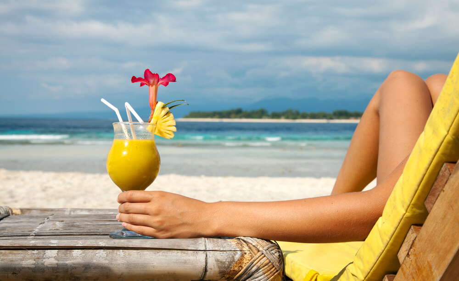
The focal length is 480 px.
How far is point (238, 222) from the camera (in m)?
0.683
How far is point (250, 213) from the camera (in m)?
0.683
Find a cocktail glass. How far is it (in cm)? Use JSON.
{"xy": [132, 162], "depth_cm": 75.5}
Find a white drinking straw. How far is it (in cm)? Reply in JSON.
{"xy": [117, 114], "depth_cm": 75.3}
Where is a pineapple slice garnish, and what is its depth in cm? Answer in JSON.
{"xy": [163, 121], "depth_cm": 74.2}
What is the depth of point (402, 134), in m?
0.840
